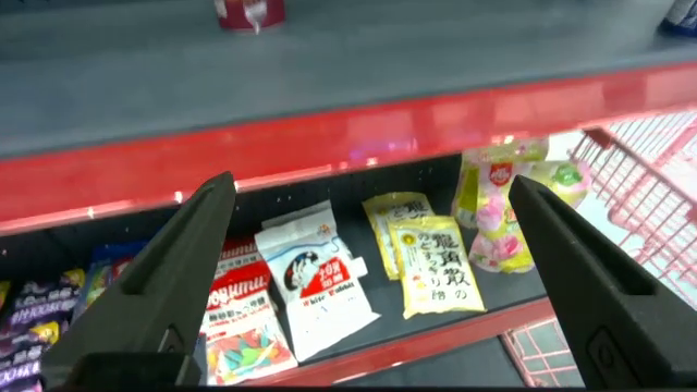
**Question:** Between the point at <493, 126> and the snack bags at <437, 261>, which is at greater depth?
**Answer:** Probably the snack bags at <437, 261>.

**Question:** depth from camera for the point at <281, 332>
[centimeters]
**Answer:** It's roughly 53.6 centimeters from the lens.

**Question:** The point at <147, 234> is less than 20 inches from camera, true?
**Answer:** no

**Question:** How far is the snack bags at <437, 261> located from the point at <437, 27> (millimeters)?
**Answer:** Straight line: 393 millimeters.

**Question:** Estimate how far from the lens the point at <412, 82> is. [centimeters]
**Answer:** Roughly 25.2 centimeters from the viewpoint.

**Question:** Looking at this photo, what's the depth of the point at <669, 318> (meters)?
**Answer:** That's 0.072 meters.

